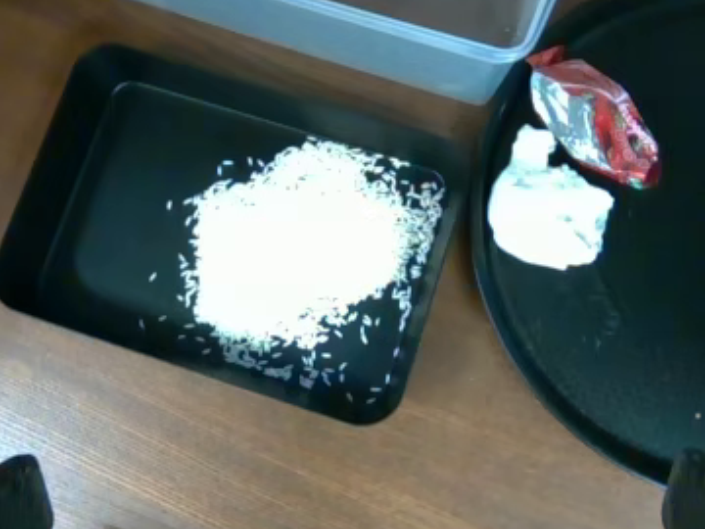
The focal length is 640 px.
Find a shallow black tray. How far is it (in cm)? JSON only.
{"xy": [157, 120], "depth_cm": 44.9}
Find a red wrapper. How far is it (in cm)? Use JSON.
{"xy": [584, 104], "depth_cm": 40.8}
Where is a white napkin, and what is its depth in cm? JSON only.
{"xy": [549, 210], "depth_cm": 40.2}
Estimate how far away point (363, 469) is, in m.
0.406
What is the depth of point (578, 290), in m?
0.422
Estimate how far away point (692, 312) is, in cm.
41.8
